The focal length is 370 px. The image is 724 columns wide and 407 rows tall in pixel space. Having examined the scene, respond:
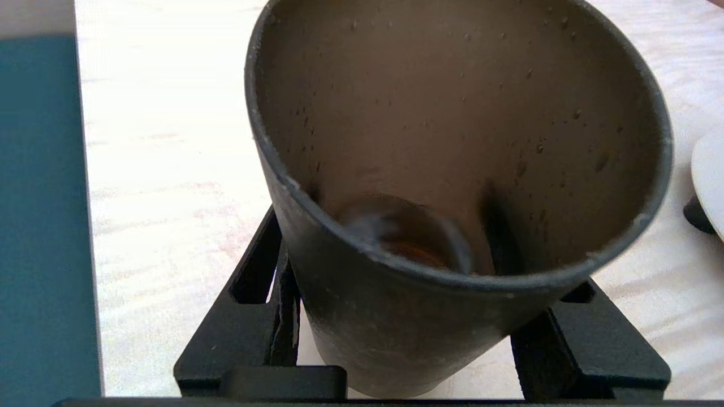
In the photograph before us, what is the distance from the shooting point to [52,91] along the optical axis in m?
0.608

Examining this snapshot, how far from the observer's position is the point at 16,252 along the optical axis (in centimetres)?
43.5

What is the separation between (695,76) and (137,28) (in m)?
0.471

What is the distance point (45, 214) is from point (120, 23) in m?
0.354

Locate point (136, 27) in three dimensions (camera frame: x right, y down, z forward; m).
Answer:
(-0.154, -0.122, 0.249)

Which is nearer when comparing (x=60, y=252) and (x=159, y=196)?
(x=159, y=196)

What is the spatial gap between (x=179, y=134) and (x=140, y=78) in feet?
0.182

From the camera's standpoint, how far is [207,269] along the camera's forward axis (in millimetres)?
152

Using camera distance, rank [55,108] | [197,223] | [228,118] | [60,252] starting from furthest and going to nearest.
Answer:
1. [55,108]
2. [60,252]
3. [228,118]
4. [197,223]

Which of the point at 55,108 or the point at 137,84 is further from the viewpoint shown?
the point at 55,108

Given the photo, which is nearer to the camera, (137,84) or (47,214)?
(137,84)

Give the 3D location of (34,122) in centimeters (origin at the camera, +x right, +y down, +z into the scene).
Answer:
(-50.5, -13.0, 56.2)

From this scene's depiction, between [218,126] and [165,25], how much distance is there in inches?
4.57

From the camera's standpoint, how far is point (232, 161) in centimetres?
18.8

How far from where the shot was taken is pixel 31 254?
0.436 meters

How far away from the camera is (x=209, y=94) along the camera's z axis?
21.7cm

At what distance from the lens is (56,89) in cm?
61.1

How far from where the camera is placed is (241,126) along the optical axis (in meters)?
0.204

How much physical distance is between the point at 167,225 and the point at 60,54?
2.446 feet

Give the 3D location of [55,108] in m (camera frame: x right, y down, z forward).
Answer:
(-0.494, -0.159, 0.586)

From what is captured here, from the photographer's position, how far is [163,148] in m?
0.186

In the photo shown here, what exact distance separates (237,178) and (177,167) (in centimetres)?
3.0

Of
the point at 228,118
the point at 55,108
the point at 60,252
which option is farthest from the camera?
the point at 55,108
